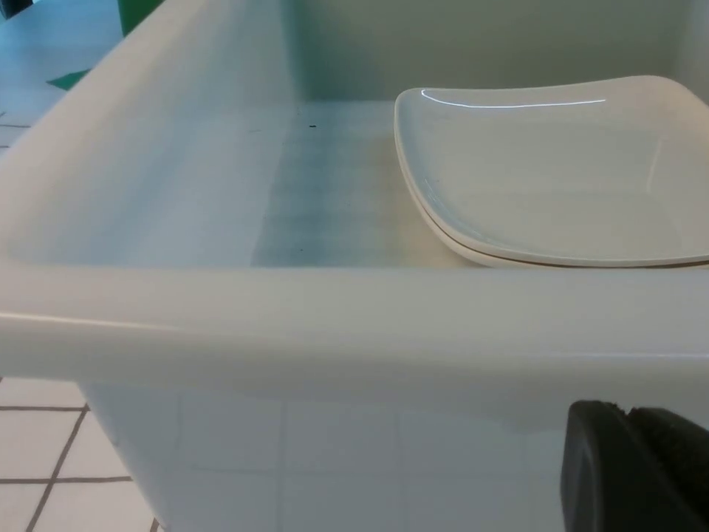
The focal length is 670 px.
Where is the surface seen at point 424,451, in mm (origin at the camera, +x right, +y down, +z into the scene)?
(17, 46, 165)

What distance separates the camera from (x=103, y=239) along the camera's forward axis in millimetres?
197

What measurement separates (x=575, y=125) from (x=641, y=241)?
156 millimetres

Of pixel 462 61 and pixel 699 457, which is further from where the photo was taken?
pixel 462 61

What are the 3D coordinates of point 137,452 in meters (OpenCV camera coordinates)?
(-0.059, 0.051, 0.183)

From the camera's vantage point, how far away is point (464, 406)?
0.126 meters

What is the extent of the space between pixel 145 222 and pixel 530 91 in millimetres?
396

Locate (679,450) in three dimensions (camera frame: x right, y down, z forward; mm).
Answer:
(41, 23, 83)

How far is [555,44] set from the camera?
0.567 m

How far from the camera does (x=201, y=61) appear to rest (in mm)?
312

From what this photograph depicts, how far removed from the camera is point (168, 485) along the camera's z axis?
195 mm

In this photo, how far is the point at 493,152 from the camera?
1.555 ft

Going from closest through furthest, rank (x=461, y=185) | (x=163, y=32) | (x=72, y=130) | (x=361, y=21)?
1. (x=72, y=130)
2. (x=163, y=32)
3. (x=461, y=185)
4. (x=361, y=21)

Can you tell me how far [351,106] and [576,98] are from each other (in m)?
0.191

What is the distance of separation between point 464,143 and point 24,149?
34.4cm

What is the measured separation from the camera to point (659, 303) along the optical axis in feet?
0.423

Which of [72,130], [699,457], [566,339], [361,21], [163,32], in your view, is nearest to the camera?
[699,457]

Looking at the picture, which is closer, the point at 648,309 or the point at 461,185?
the point at 648,309

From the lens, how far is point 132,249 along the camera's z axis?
0.218 metres

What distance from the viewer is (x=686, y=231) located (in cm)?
38.7

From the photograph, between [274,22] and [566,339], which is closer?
[566,339]

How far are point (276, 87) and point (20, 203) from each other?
357 mm

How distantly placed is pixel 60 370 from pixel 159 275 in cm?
2.7
